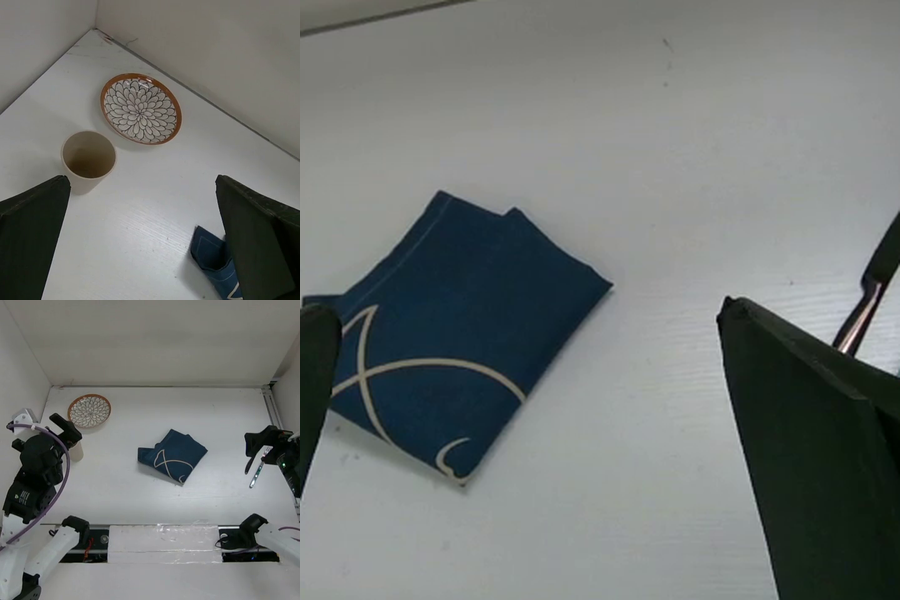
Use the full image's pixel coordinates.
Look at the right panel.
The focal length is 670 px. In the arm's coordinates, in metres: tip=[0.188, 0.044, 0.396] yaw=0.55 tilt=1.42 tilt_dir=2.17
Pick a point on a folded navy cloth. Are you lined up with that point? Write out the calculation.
Folded navy cloth: pixel (460, 325)
Where the gripper would land, going straight down: (701, 523)
Gap right in the image ≈ -0.176 m
Gap up in the image ≈ 0.156 m
Image right, in the arm's axes = (cos(yaw), sin(yaw)) = (cos(0.55), sin(0.55)) = (0.853, 0.523)
Image up, in the arm's axes = (-sin(yaw), cos(yaw)) = (-0.523, 0.853)
Move = gap right × image right + gap up × image up = -0.176 × (0.853, 0.523) + 0.156 × (-0.523, 0.853) = (-0.232, 0.041) m
Goal = tip + move = (0.188, 0.044) + (-0.232, 0.041) = (-0.044, 0.085) m
Length of the move = √((-0.232)² + 0.041²) = 0.236 m
Lined up (within 0.02 m)? 0.236 ≥ 0.02, so no
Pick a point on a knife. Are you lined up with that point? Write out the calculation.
Knife: pixel (889, 262)
Where the gripper would land, going straight down: (701, 523)
Gap right in the image ≈ 0.163 m
Gap up in the image ≈ 0.177 m
Image right, in the arm's axes = (cos(yaw), sin(yaw)) = (cos(0.55), sin(0.55)) = (0.853, 0.523)
Image up, in the arm's axes = (-sin(yaw), cos(yaw)) = (-0.523, 0.853)
Move = gap right × image right + gap up × image up = 0.163 × (0.853, 0.523) + 0.177 × (-0.523, 0.853) = (0.046, 0.236) m
Goal = tip + move = (0.188, 0.044) + (0.046, 0.236) = (0.234, 0.280) m
Length of the move = √(0.046² + 0.236²) = 0.240 m
Lined up (within 0.02 m)? 0.240 ≥ 0.02, so no
